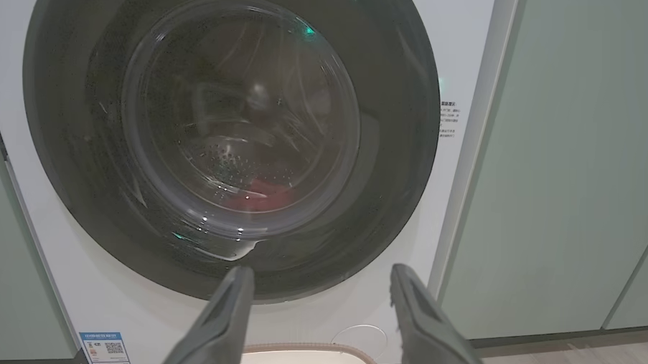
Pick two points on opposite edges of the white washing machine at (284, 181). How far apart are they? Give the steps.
Physical span ≈ 59.1 cm
Endpoints: (16, 181), (451, 181)
Apparent span = 451 − 16 = 435 px
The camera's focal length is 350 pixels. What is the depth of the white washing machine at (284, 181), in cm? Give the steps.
Depth = focal length × physical span ÷ apparent span = 350 × 59.1 ÷ 435 = 47.6 cm
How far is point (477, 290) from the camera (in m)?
0.651
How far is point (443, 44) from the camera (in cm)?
42.4
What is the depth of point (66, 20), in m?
0.349
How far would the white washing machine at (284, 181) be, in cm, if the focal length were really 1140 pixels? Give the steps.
Depth = focal length × physical span ÷ apparent span = 1140 × 59.1 ÷ 435 = 154.9 cm
